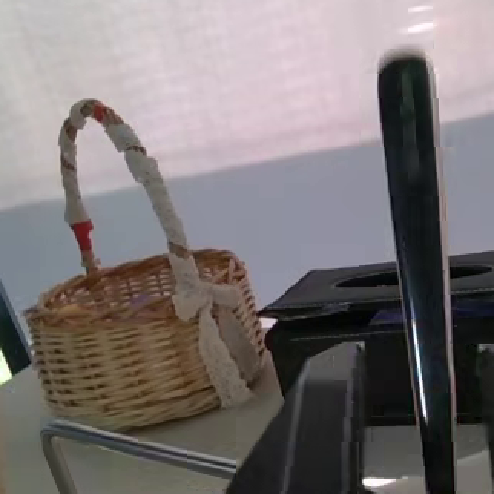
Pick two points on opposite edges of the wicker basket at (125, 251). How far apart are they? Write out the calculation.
Physical size ≈ 27.4 cm
Opposite edges: (87, 99), (167, 419)
Size in the image = √((167 − 87)² + (419 − 99)²) = 330 px
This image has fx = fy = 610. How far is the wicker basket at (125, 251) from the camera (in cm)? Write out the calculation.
Distance = focal length × physical size ÷ size in the image = 610 × 27.4 ÷ 330 = 50.6 cm
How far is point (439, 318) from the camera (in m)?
0.088
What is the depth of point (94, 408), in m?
0.502
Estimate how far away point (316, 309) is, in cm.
43.1
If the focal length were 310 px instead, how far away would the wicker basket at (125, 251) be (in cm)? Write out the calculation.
Distance = focal length × physical size ÷ size in the image = 310 × 27.4 ÷ 330 = 25.7 cm
